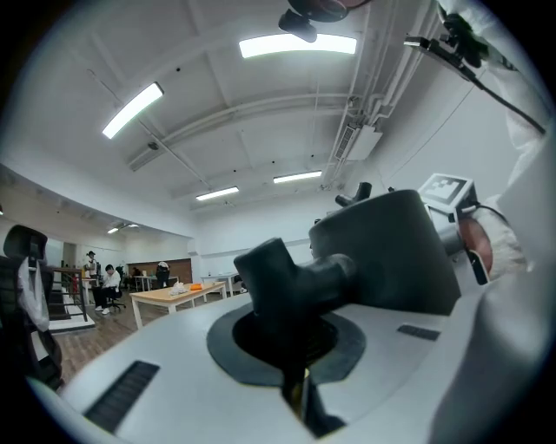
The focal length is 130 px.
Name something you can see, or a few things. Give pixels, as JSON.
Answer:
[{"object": "spout", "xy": [295, 278]}]

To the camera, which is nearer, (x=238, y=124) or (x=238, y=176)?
(x=238, y=124)

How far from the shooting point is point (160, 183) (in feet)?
10.015

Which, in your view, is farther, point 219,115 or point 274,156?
point 274,156

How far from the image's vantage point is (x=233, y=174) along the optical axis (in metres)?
3.582

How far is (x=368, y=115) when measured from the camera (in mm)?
1708

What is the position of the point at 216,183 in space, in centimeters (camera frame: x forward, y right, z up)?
(371.9, -191.5, 120.8)

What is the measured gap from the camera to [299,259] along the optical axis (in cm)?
407.8

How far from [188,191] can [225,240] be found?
205.7 centimetres

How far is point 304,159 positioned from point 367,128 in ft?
5.978

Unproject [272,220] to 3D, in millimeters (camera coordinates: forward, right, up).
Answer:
(4480, -229, 62)

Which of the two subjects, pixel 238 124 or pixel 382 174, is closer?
pixel 238 124

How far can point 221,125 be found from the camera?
6.716 feet

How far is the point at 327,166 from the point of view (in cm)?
334.3

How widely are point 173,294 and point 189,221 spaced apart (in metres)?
3.902

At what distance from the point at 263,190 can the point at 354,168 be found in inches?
120.05

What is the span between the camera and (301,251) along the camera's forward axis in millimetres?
4142

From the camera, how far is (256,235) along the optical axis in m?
4.384
